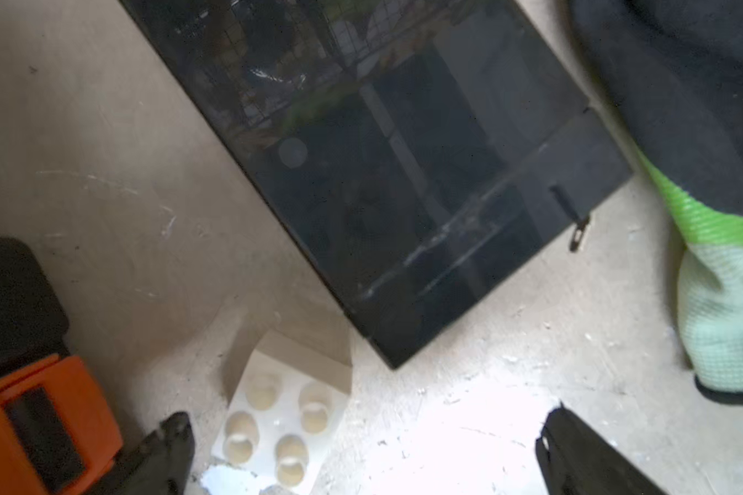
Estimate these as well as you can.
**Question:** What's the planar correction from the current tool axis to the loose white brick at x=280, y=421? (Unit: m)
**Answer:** left: 0.034; down: 0.029

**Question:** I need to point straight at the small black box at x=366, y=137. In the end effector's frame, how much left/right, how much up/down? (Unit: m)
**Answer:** left: 0.002; up: 0.067

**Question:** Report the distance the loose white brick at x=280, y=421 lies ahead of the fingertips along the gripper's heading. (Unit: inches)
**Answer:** 1.0

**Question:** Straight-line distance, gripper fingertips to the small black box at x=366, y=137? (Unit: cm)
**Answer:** 6.9

